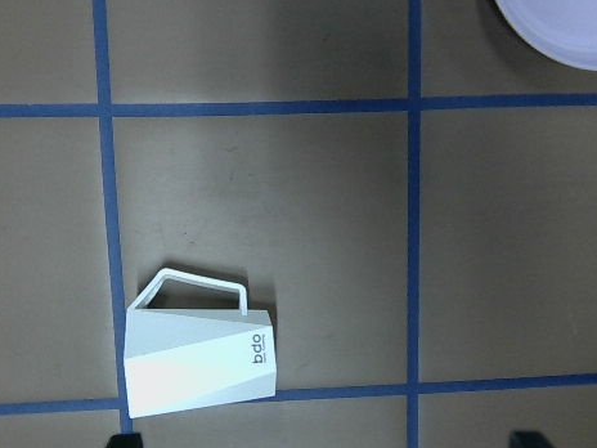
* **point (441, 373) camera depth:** 53.0 cm
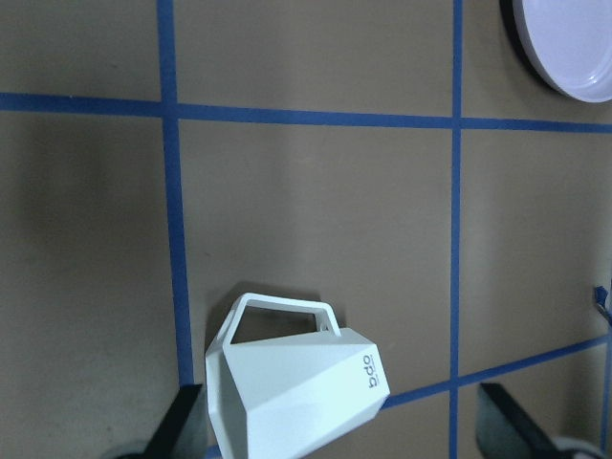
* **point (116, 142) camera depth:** 27.5 cm
